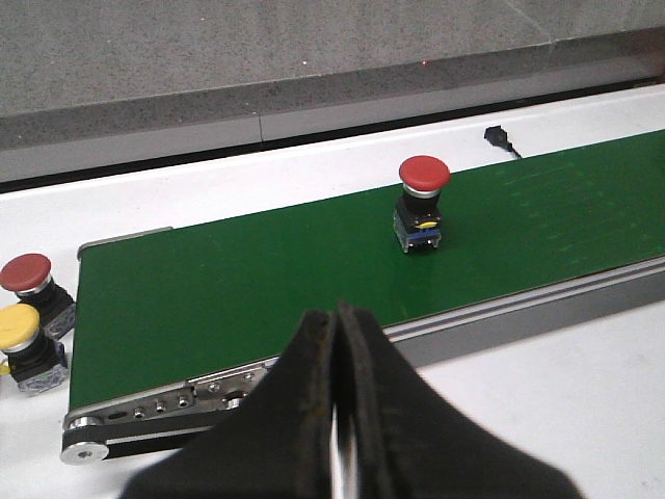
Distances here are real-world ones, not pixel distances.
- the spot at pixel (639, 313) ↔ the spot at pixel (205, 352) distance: 389mm
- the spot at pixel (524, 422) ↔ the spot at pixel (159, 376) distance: 276mm
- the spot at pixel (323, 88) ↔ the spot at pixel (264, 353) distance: 351mm
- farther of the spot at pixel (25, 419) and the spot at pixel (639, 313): the spot at pixel (639, 313)
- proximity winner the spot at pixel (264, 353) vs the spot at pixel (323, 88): the spot at pixel (264, 353)
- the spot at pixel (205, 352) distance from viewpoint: 364mm
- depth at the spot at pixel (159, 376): 350mm
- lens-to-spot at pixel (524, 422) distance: 403mm
